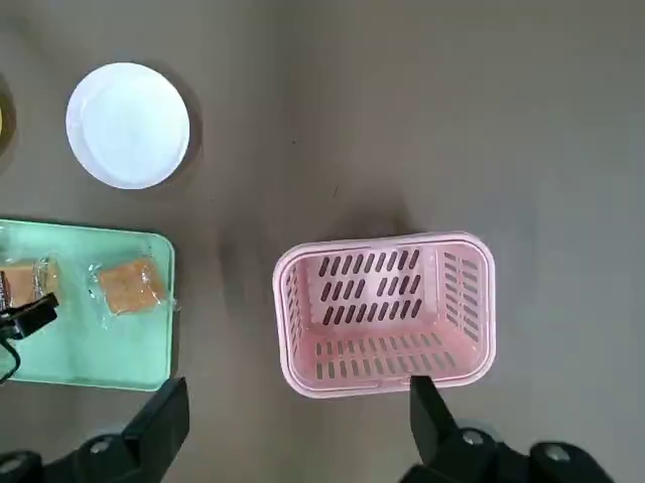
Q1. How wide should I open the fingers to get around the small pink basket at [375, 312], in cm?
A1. It's about 27.7 centimetres across.

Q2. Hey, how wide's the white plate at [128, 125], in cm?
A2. I'd put it at 18.5 centimetres.

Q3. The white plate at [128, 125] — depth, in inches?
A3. Depth: 23.4 inches.

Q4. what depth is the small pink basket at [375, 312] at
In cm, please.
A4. 64.4 centimetres or so.

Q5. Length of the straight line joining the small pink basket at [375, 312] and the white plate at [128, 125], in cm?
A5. Estimated: 48.7 centimetres.

